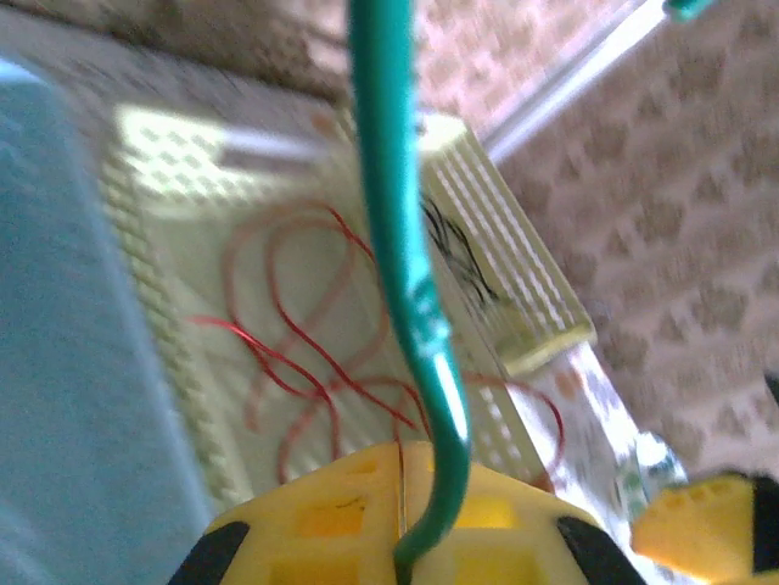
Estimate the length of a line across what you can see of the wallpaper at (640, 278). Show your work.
Real size ≈ 54.5 cm
Edge pixels: (640, 45), (640, 424)
Apparent size = 424 − 45 = 379 px
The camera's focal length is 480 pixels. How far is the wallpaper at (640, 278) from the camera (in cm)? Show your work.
Distance = focal length × real size / apparent size = 480 × 54.5 / 379 = 69.0 cm
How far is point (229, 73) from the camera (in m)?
0.452
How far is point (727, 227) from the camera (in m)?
0.612
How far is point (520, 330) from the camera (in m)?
0.539
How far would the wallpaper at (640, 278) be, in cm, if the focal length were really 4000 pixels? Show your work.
Distance = focal length × real size / apparent size = 4000 × 54.5 / 379 = 575.2 cm
